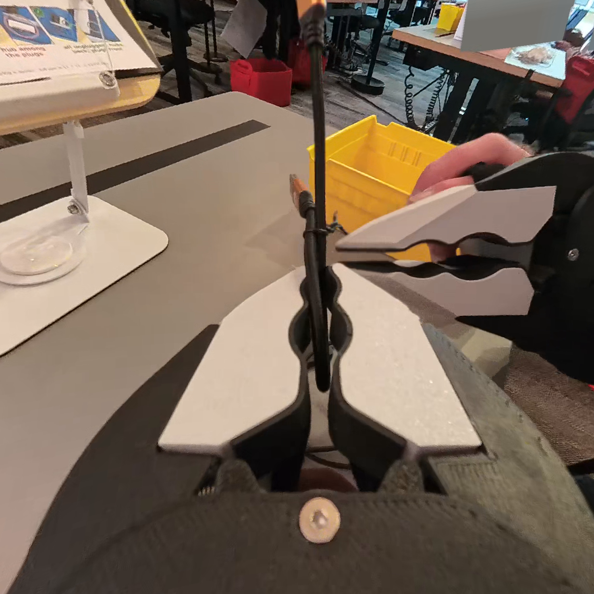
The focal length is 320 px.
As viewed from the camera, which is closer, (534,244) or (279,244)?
(534,244)

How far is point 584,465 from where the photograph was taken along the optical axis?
70.9cm

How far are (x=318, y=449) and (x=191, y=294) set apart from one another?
21.1 centimetres

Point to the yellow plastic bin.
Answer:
(370, 176)

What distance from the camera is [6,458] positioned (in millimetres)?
249

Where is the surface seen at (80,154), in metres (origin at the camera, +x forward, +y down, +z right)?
(0.346, -0.144, -0.217)

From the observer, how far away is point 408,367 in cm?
7.8

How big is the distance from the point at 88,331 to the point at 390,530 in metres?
0.35

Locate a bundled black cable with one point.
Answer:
[318, 142]

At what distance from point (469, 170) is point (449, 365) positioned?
0.468ft

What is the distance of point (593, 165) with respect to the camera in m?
0.14

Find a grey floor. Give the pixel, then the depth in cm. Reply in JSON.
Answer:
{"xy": [374, 104], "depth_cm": 315.7}

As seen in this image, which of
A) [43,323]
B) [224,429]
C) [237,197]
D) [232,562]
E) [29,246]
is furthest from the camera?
[237,197]

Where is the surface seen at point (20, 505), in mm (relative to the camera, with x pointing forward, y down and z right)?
(232, 138, -182)

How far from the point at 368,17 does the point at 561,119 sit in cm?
288.1

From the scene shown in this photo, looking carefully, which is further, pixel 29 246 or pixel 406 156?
pixel 406 156

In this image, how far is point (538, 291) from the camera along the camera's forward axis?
0.16m

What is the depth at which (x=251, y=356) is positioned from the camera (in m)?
0.08

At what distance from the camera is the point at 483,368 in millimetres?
342

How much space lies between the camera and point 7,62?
0.830ft
